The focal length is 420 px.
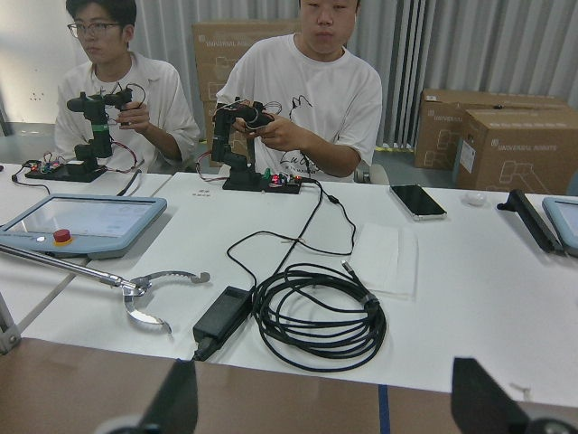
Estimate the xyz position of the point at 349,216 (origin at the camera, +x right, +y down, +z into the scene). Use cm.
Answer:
(13.1, -0.1, 94.9)

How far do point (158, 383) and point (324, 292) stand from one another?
1.063 ft

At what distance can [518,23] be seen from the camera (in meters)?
2.774

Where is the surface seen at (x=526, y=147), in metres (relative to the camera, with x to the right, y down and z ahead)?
(1.310, -0.386, 2.337)

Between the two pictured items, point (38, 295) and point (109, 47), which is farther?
point (109, 47)

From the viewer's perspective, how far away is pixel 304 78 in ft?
4.335

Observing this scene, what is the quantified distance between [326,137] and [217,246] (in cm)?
66.7

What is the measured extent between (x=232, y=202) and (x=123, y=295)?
1.256ft

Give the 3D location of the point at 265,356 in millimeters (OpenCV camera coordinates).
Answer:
(-37, 200, 602)

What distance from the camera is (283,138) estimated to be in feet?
3.662

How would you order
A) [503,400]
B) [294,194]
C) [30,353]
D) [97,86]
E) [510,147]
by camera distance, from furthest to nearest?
[510,147], [97,86], [294,194], [30,353], [503,400]

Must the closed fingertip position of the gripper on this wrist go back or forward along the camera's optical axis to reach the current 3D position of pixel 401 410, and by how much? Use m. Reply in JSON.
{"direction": "forward", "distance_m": 0.285}

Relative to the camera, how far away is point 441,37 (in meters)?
2.893

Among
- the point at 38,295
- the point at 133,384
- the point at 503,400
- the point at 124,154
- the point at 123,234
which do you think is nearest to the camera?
the point at 503,400

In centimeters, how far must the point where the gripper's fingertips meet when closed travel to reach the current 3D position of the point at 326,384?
34.1

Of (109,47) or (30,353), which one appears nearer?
(30,353)

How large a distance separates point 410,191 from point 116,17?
40.51 inches

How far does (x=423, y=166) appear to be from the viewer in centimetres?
299.5

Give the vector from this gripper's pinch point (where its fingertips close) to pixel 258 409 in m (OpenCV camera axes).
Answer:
(-0.046, 0.147, 0.288)

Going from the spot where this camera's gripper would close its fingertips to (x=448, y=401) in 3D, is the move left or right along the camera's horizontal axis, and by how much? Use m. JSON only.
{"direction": "right", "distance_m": 0.158}

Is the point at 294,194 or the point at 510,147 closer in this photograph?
the point at 294,194

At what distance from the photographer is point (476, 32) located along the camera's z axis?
284.4 centimetres

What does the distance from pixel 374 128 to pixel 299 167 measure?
28.9cm

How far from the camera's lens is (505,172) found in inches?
94.81

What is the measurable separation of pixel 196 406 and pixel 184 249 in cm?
71.9

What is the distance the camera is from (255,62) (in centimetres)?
136.1

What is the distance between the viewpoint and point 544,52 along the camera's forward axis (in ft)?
9.298
